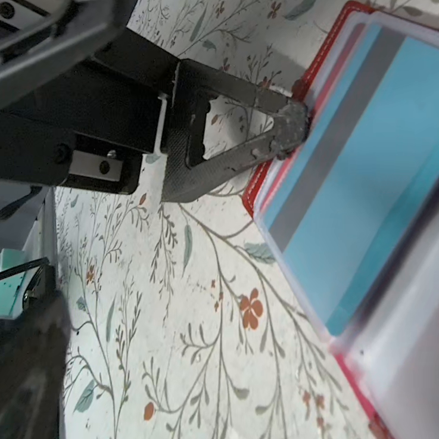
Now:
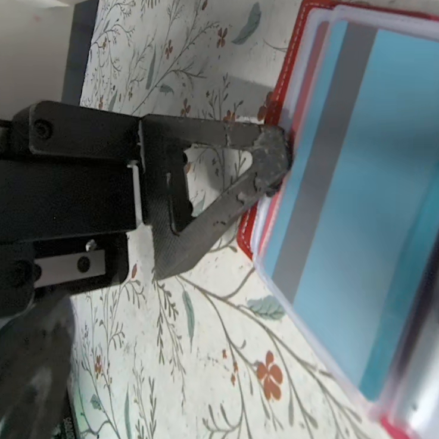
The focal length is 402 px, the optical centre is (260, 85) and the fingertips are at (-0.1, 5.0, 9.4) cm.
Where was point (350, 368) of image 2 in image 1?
[322, 313]
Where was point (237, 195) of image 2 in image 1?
[252, 150]
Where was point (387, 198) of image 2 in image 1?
[380, 179]
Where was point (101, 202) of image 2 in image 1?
[133, 121]
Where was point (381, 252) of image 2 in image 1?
[367, 222]
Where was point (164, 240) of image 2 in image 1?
[176, 170]
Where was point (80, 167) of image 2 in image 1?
[123, 85]
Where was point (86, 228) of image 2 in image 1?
[115, 137]
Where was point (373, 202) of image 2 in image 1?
[368, 182]
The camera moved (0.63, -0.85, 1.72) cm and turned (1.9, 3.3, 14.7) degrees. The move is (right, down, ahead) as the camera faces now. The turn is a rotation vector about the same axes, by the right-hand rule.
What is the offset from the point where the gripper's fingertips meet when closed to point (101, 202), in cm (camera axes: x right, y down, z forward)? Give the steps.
In image 1: (133, 121)
Lens distortion: small, but non-square pixels can throw off triangulation
Depth by eye: about 16.3 cm
Right of the camera: about -6.4 cm
Down from the camera: about 4.5 cm
From the fingertips = (right, down, depth) - fingertips = (-6.4, 4.5, 16.3) - (-0.1, 5.0, 9.4) = (-6.3, -0.5, 6.9) cm
Is that point where the fingertips would close? no
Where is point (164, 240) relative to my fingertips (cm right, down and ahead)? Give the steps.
In image 1: (176, 170)
Lens distortion: small, but non-square pixels can throw off triangulation
Depth by eye: about 16.7 cm
Right of the camera: about -4.0 cm
Down from the camera: about 6.1 cm
From the fingertips = (right, down, depth) - fingertips = (-4.0, 6.1, 16.7) - (-0.1, 5.0, 9.4) = (-3.9, 1.1, 7.3) cm
Is that point where the fingertips would close? no
